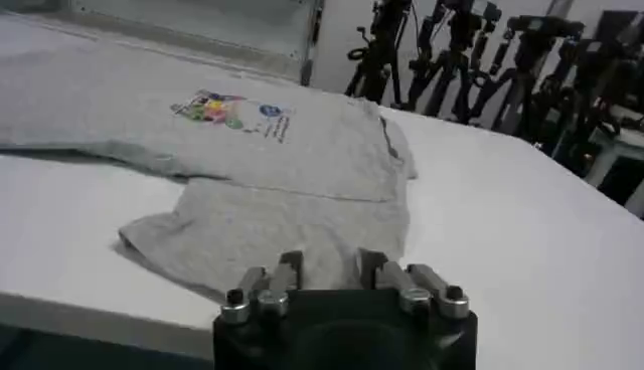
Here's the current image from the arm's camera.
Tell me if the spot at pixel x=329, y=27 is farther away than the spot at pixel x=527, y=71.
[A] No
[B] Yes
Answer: B
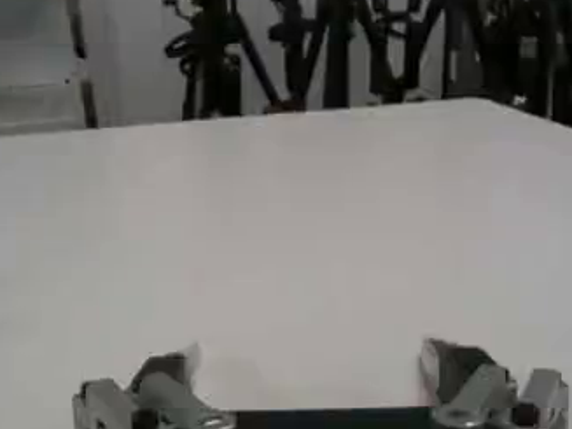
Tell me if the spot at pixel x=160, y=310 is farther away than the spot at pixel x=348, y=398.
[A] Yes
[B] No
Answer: A
